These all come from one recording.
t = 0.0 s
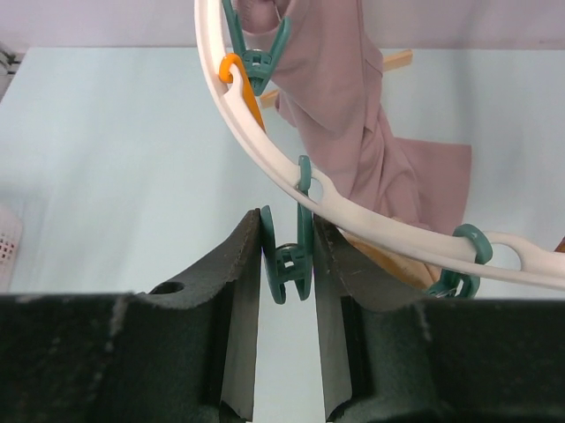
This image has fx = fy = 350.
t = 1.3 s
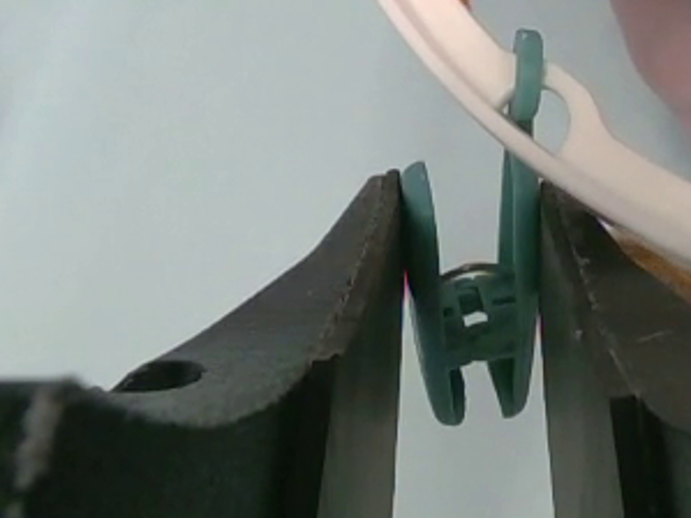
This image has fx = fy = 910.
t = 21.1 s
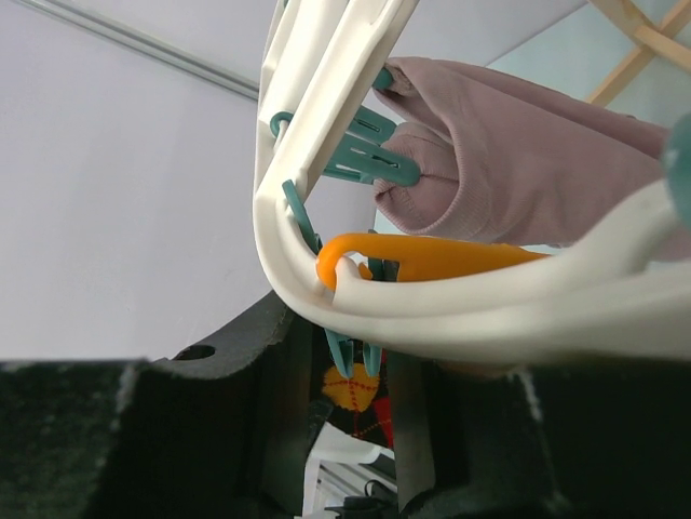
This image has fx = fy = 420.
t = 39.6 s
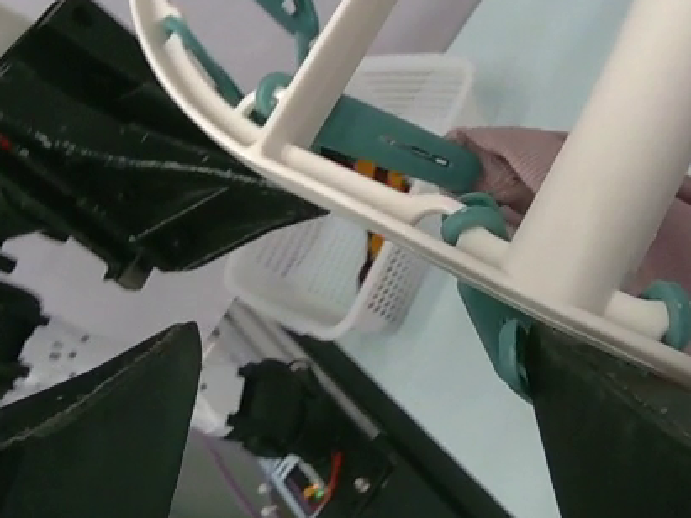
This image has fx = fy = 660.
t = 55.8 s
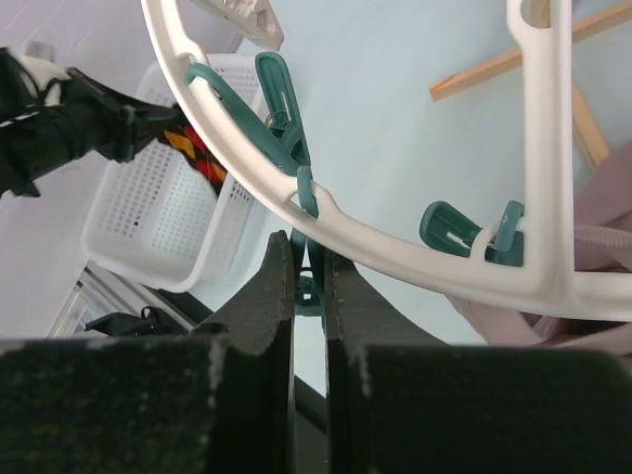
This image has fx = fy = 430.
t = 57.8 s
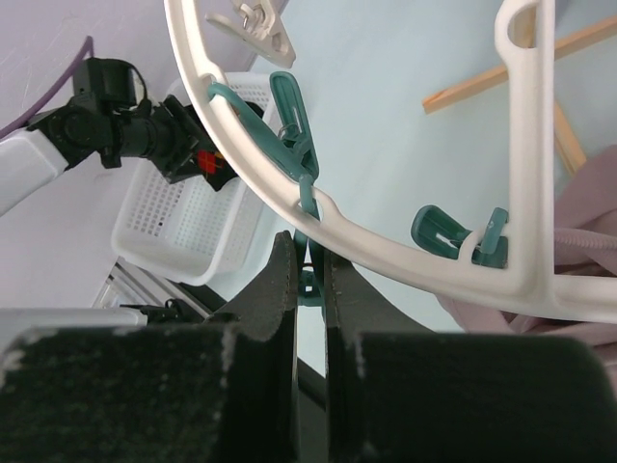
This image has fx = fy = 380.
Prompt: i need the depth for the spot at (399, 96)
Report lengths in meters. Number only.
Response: 0.657

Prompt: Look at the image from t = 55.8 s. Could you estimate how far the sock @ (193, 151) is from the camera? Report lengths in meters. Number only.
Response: 0.620

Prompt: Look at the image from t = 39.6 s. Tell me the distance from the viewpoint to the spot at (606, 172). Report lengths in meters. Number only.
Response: 0.124

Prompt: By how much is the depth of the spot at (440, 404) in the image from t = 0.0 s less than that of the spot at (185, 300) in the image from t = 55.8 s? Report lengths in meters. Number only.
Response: 0.652

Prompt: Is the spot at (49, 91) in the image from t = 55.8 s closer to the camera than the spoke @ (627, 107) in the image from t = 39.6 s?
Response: no

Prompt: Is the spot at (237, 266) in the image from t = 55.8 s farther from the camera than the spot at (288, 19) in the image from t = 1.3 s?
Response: yes

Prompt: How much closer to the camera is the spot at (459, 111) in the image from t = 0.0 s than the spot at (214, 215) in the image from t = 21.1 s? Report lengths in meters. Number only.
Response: 0.338

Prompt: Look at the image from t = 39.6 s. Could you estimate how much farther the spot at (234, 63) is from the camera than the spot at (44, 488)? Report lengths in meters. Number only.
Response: 0.751

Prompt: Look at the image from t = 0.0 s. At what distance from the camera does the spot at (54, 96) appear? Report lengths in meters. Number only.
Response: 0.610

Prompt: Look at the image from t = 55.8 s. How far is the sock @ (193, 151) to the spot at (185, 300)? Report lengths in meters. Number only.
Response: 0.230

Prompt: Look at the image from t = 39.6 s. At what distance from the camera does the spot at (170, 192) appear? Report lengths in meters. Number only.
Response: 0.252

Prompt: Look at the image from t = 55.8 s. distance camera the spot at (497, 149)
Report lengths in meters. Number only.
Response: 0.560

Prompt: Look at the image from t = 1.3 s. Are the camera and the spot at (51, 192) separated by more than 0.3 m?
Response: yes

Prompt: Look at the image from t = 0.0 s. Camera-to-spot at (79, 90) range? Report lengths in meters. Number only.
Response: 0.607

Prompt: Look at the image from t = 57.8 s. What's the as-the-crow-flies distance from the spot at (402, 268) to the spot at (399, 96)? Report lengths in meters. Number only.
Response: 0.596

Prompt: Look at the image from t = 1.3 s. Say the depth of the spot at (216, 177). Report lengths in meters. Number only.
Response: 0.530

